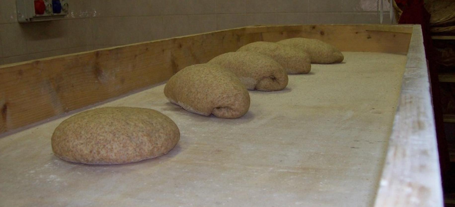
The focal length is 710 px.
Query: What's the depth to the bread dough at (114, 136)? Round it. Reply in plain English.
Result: The distance from the camera to the bread dough at (114, 136) comes out to 4 feet.
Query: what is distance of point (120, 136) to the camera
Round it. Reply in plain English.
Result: Relative to the camera, point (120, 136) sits at a depth of 4 feet.
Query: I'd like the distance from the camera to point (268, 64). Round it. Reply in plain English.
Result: Point (268, 64) sits 6 feet from the camera.
